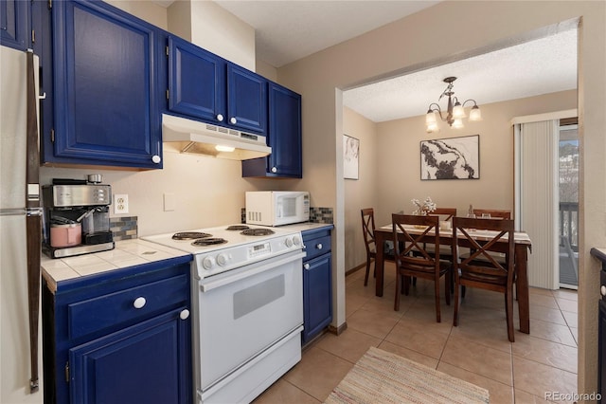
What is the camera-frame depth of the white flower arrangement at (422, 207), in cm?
334.0
